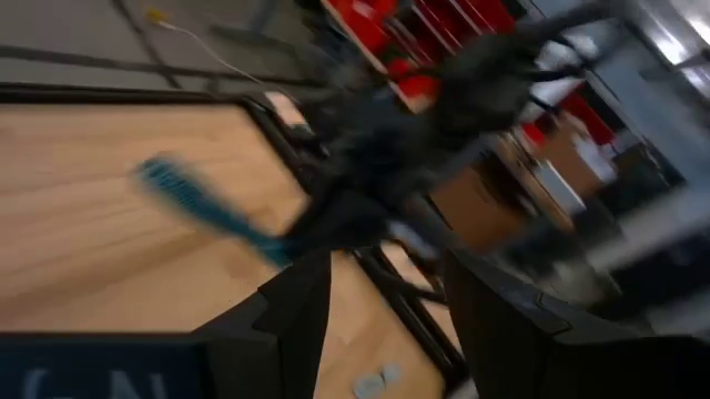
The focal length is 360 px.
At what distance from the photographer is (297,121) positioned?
35.70 inches

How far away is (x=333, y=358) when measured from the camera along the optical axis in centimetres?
56.2

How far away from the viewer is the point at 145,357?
1.33 inches

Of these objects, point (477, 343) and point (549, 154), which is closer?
point (477, 343)

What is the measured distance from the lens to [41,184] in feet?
1.369

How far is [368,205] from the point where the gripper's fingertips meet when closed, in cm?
17.0

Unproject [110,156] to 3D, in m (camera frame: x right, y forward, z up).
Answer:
(-0.348, 0.500, 0.065)

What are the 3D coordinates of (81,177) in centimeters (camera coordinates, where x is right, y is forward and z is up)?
(-35.3, 45.5, 3.2)

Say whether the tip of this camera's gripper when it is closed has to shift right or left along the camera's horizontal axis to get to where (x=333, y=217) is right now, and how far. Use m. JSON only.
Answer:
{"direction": "left", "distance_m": 0.029}

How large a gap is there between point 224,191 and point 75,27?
1825 mm

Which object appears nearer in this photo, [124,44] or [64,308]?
[64,308]

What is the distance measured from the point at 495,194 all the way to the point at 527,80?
2161mm

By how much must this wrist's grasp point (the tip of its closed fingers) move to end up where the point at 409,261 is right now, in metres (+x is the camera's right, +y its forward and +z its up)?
(0.118, 0.769, -0.124)

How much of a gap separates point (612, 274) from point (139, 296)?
16.241 feet

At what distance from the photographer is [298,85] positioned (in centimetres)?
302.4

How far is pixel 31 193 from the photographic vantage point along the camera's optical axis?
1.330 ft

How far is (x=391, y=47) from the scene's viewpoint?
2.120 meters

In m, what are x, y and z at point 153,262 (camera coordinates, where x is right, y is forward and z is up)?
(-0.261, 0.456, -0.076)

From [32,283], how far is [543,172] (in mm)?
2208

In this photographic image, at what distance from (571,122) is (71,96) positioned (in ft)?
8.189

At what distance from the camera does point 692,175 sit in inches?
144.28

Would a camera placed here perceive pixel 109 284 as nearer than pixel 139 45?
Yes

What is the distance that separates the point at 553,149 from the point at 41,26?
2755 mm

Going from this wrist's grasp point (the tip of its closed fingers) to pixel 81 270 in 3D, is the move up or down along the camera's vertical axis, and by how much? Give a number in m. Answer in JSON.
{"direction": "down", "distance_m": 0.057}

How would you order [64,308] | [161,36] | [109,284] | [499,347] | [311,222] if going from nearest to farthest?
[499,347]
[311,222]
[64,308]
[109,284]
[161,36]

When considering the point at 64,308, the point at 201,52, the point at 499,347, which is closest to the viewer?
the point at 499,347

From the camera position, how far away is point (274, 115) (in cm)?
82.5
